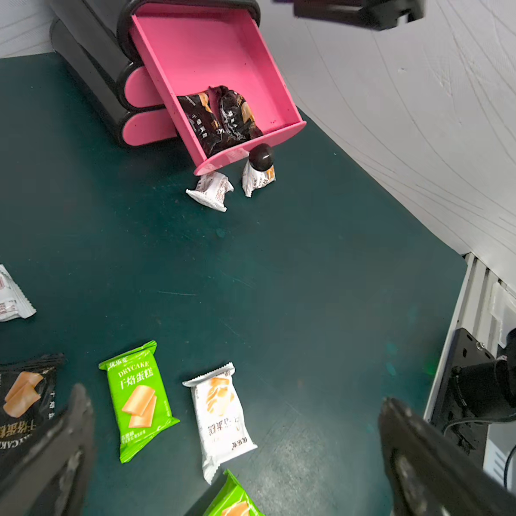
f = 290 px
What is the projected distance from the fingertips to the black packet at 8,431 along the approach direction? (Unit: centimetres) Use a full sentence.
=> The approach-axis offset between the TCP and the black packet at 8,431 is 7.5 centimetres.
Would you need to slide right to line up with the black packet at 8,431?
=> nope
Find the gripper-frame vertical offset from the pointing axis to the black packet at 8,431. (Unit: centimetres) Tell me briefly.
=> It's 12.5 centimetres down.
